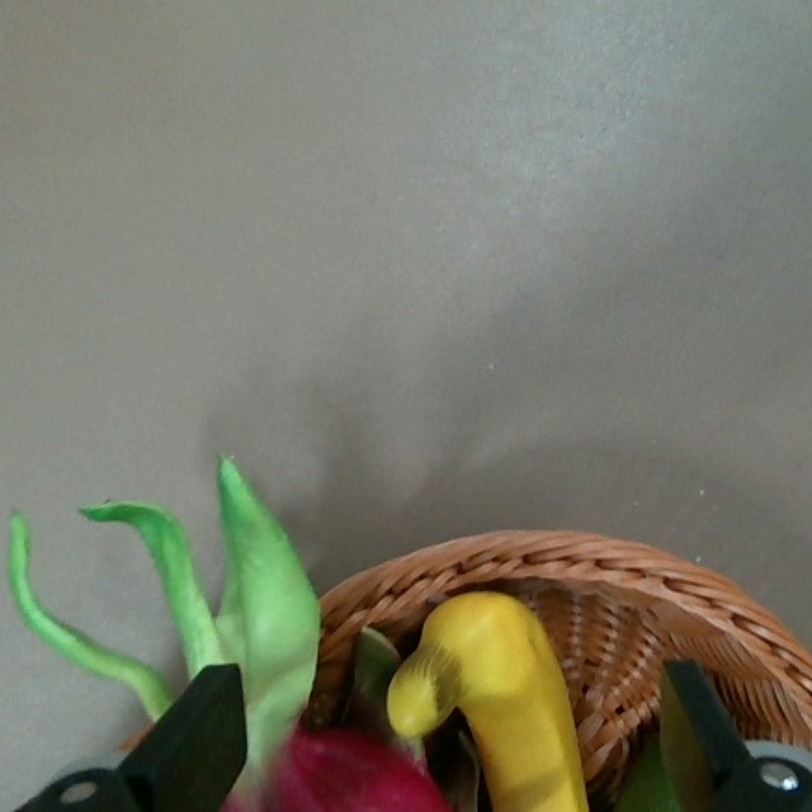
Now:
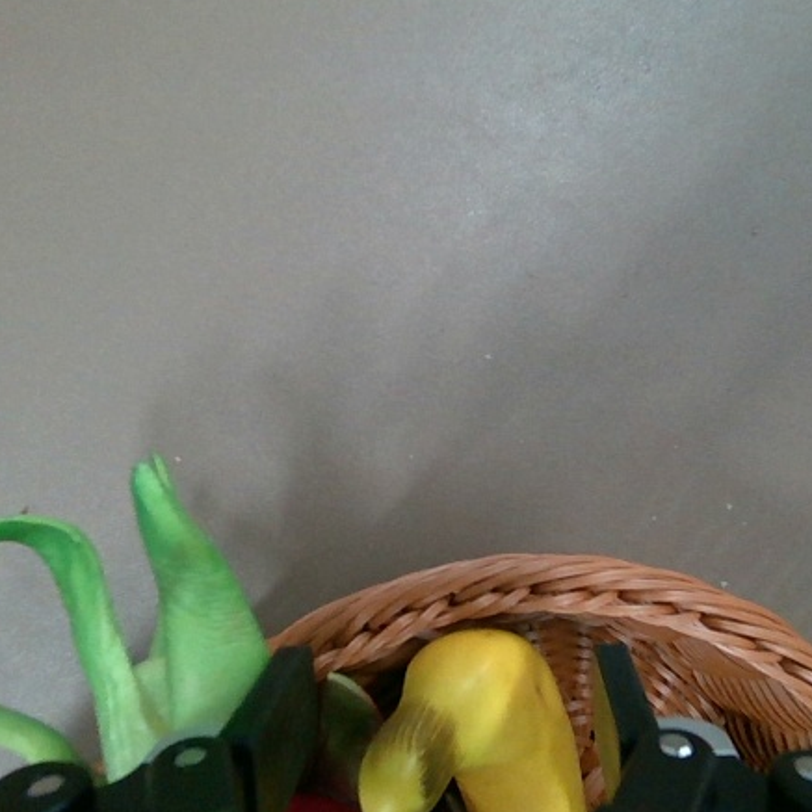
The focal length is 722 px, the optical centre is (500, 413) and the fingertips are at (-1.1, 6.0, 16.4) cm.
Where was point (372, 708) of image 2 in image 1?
[397, 658]
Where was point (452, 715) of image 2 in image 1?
[458, 654]
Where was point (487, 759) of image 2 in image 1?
[488, 691]
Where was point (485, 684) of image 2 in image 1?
[486, 633]
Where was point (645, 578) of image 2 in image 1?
[619, 549]
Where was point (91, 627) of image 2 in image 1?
[181, 587]
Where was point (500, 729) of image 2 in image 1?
[499, 669]
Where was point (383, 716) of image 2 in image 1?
[405, 657]
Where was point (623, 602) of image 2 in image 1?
[599, 569]
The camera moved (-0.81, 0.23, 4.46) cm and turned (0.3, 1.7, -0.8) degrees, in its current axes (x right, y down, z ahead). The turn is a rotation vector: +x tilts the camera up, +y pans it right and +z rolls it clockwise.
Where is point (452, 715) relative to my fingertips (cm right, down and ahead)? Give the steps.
Same point in image 1: (458, 654)
Lens distortion: small
With the camera's turn undone = (458, 654) rotated by (-0.3, -1.7, 0.8) degrees = (433, 658)
Disparity in y = 658 - 715 = -57 px
Pixels from centre = 658 - 413 = 245 px
Depth = (focal length × move down - pixels from centre × move ahead) / disparity = (722 × 0.23 - 245 × 4.46) / (-57) = (166.06 - 1092.7) / (-57) = -926.64 / (-57) = 16.3 cm
Right of the camera = (x - centre x) × depth / focal length = (452 - 500) × 16.3 / 722 = -1.1 cm
Down from the camera = (y - centre y) × depth / focal length = (715 - 413) × 16.3 / 722 = 6.8 cm
Offset = (right, down, depth) - fingertips = (-1.1, 6.8, 16.3) - (-1.1, 6.0, 16.4) = (0.0, 0.8, -0.1) cm
Would closing now pinch that exact spot? yes
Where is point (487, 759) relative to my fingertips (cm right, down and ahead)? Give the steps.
Same point in image 1: (488, 691)
Lens distortion: small
With the camera's turn undone = (488, 691) rotated by (-0.3, -1.7, 0.8) degrees = (463, 695)
Disparity in y = 695 - 759 = -64 px
Pixels from centre = 695 - 413 = 282 px
Depth = (focal length × move down - pixels from centre × move ahead) / disparity = (722 × 0.23 - 282 × 4.46) / (-64) = (166.06 - 1257.72) / (-64) = -1091.66 / (-64) = 17.1 cm
Right of the camera = (x - centre x) × depth / focal length = (487 - 500) × 17.1 / 722 = -0.3 cm
Down from the camera = (y - centre y) × depth / focal length = (759 - 413) × 17.1 / 722 = 8.2 cm
Offset = (right, down, depth) - fingertips = (-0.3, 8.2, 17.1) - (-1.1, 6.0, 16.4) = (0.8, 2.2, 0.7) cm
Would closing now pinch that exact spot? no
